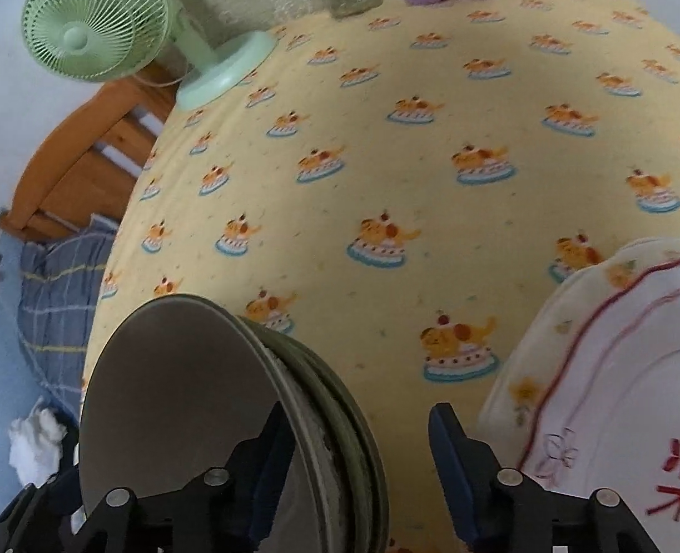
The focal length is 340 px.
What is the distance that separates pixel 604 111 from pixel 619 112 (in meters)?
0.01

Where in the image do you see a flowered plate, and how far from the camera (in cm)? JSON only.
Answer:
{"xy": [537, 355], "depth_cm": 10.7}

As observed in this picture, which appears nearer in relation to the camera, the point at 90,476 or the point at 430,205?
the point at 90,476

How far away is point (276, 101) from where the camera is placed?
31.9 centimetres

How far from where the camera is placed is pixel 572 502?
2.23 inches

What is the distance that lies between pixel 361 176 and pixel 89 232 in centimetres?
95.4

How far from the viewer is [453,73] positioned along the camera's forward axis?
24.1cm

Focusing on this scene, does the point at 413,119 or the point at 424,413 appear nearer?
the point at 424,413

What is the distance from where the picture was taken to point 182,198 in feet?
1.03

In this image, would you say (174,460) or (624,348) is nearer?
(624,348)

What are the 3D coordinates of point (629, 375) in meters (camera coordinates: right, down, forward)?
(0.110, 0.033, 0.092)

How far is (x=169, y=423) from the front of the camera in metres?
0.13

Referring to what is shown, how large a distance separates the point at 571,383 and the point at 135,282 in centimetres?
34.6

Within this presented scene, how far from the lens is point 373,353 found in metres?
0.17

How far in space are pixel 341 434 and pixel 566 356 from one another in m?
0.08

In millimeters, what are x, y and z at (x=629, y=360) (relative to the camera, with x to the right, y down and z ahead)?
(107, 27, 90)

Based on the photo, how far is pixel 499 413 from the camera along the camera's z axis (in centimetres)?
10.5

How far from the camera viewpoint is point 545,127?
18.8 cm
